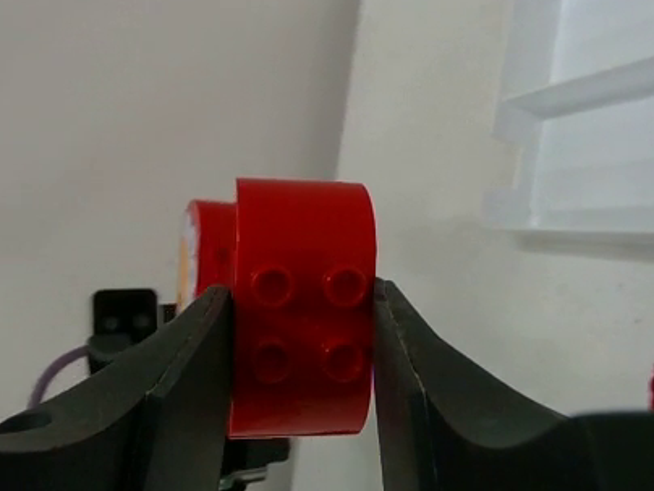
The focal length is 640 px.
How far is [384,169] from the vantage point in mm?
627

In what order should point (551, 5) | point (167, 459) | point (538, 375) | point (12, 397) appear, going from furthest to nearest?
point (12, 397)
point (551, 5)
point (538, 375)
point (167, 459)

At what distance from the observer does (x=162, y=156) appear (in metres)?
0.76

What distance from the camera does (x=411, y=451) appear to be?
0.08 m

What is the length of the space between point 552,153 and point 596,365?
127 millimetres

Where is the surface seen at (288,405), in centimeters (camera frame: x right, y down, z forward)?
(-0.8, 3.4, 14.0)

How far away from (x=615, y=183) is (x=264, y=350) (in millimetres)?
254

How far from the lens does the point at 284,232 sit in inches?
5.47

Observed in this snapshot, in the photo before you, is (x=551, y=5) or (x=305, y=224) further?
(x=551, y=5)

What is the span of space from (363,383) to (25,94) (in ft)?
2.29

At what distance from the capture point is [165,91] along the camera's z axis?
765mm

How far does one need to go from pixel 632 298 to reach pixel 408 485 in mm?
263

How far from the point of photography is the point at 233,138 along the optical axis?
0.79 m

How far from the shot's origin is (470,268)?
44.9cm

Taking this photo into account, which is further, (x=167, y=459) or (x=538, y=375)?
(x=538, y=375)

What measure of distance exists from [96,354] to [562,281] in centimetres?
25.4

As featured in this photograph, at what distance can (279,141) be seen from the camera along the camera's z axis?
81.3 centimetres

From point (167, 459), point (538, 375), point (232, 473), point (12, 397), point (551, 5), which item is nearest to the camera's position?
point (167, 459)

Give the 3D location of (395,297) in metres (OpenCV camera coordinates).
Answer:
(0.014, 0.010, 0.131)

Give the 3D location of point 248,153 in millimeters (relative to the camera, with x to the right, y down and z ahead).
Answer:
(-98, -116, 799)

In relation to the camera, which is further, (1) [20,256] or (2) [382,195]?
(1) [20,256]

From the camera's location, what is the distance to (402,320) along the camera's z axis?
0.12 metres

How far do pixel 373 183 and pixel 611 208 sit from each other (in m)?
0.34
